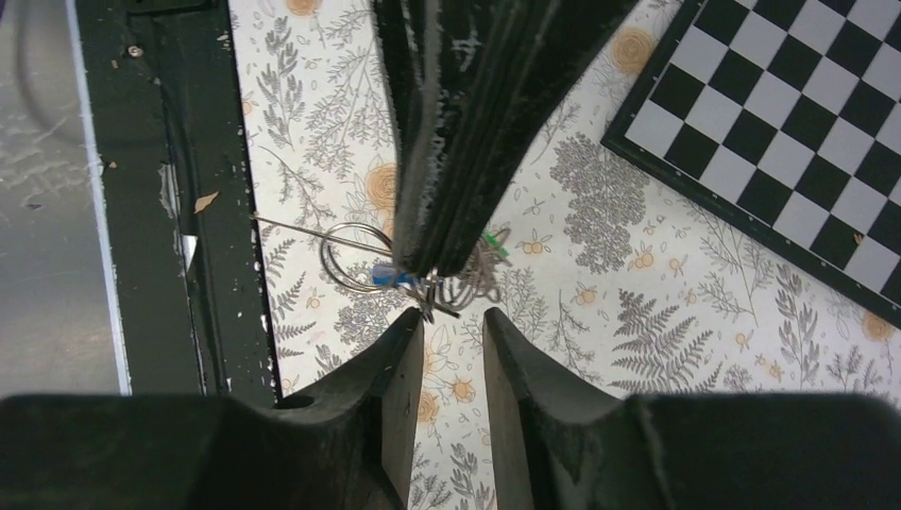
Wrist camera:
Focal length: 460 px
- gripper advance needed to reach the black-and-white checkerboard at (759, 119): 24.7 centimeters.
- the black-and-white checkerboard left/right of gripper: Right.
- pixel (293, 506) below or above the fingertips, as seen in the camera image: Below.
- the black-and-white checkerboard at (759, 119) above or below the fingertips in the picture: Above.
